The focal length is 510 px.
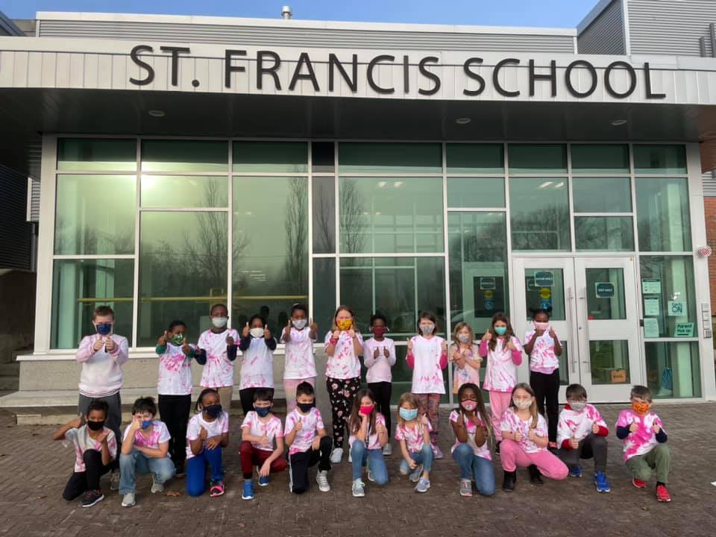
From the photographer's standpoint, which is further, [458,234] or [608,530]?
[458,234]

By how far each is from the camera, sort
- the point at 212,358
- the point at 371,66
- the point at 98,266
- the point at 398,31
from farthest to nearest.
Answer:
the point at 398,31 → the point at 98,266 → the point at 371,66 → the point at 212,358

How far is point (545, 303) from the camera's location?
28.5ft

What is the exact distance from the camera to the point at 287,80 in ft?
22.8

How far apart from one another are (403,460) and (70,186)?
7.00 meters

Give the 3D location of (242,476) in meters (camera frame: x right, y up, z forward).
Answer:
(-1.17, -2.12, 5.22)

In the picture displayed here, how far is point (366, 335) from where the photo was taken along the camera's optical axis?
8477 mm

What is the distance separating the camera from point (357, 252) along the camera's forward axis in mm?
8680

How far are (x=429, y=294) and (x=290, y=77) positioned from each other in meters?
4.11

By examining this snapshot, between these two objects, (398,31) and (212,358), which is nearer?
(212,358)

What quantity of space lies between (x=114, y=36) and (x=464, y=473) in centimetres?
1213

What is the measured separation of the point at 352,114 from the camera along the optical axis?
304 inches

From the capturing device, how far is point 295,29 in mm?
12289

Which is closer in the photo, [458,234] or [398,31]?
[458,234]

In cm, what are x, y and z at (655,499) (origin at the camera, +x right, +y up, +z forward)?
(267, -207, 459)

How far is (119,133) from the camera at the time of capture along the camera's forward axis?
852cm

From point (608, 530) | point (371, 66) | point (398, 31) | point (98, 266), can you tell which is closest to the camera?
point (608, 530)

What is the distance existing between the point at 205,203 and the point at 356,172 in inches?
103

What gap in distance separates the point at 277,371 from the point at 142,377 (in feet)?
6.84

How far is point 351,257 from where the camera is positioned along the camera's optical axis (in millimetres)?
8648

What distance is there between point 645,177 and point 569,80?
3052 mm

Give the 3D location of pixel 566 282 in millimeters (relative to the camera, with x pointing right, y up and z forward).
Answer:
(3546, -235, 8711)

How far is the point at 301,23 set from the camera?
40.0 feet
